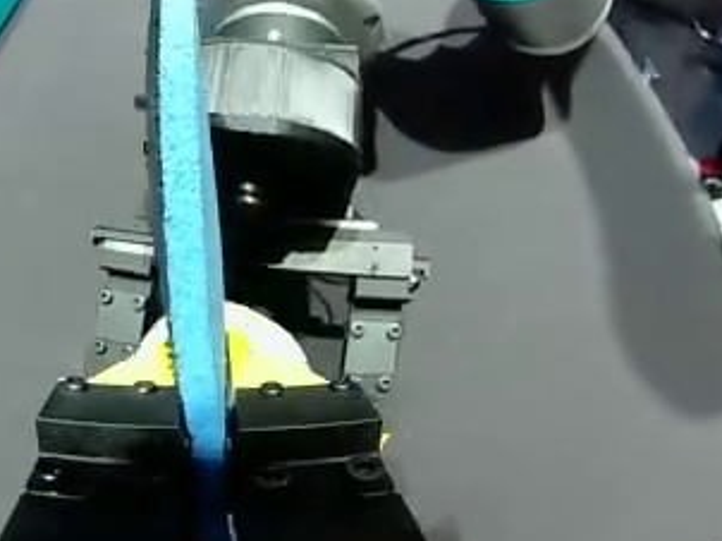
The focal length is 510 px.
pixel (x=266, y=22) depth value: 6.9 inches
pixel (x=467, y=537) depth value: 8.8 inches
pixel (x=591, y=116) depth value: 14.6 inches
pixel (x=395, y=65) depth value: 14.5 inches
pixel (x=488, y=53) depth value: 15.4 inches
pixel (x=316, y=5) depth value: 7.3 inches
